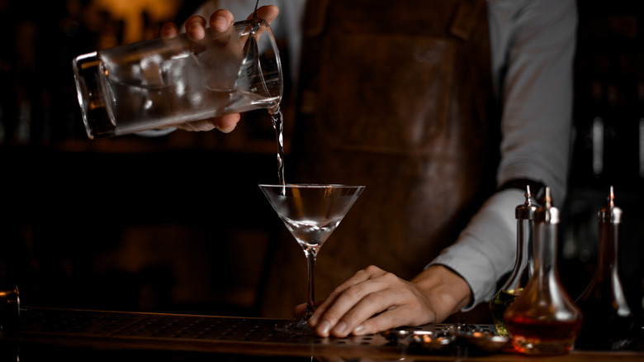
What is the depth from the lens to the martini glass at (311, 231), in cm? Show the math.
Edge pixels: (307, 184), (307, 333)
Physical span parallel to the image plane ≈ 23.3 cm
Span in the image = 333 − 184 = 149 px
Focal length ≈ 640 px
Depth = focal length × physical span ÷ span in the image = 640 × 23.3 ÷ 149 = 100.1 cm
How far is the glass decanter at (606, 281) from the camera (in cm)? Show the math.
Edge pixels: (611, 186), (610, 350)
Physical span parallel to the image plane ≈ 21.2 cm
Span in the image = √((611 − 610)² + (350 − 186)²) = 164 px
Depth = focal length × physical span ÷ span in the image = 640 × 21.2 ÷ 164 = 82.7 cm
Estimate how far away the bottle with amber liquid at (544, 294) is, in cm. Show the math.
Edge pixels: (558, 209), (514, 352)
Physical span parallel to the image plane ≈ 17.5 cm
Span in the image = √((558 − 514)² + (352 − 209)²) = 150 px
Depth = focal length × physical span ÷ span in the image = 640 × 17.5 ÷ 150 = 74.7 cm
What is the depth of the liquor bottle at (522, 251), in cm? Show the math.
Edge pixels: (534, 200), (498, 334)
Physical span parallel to the image plane ≈ 19.6 cm
Span in the image = √((534 − 498)² + (334 − 200)²) = 139 px
Depth = focal length × physical span ÷ span in the image = 640 × 19.6 ÷ 139 = 90.2 cm
